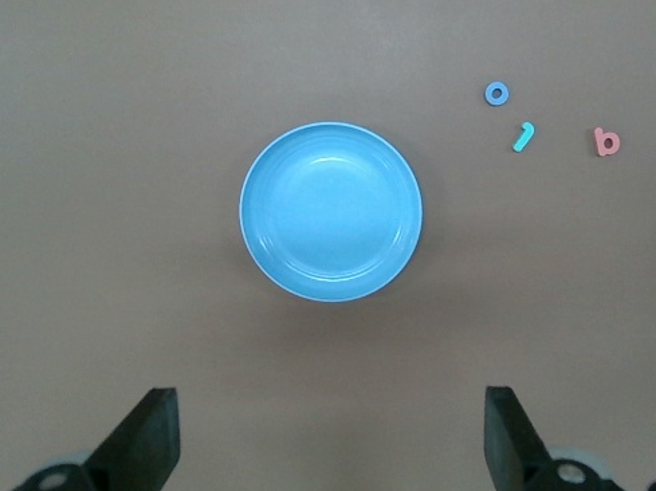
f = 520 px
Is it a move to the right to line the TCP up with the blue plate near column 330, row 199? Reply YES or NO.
NO.
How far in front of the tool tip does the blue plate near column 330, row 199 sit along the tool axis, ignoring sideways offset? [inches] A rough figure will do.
Approximately 17 in.
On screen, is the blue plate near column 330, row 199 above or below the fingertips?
Above.
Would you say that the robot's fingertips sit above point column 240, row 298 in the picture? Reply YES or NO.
NO.
